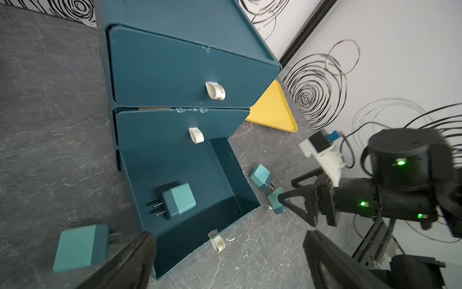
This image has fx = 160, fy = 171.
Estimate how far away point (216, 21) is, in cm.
18.3
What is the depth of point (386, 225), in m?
0.57
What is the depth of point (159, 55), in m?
0.13
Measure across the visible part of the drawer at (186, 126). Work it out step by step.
True size ≈ 18.0 cm
Edges: (115, 130), (241, 123)
Apparent size = √((241 − 115)² + (130 − 123)²) = 126 px
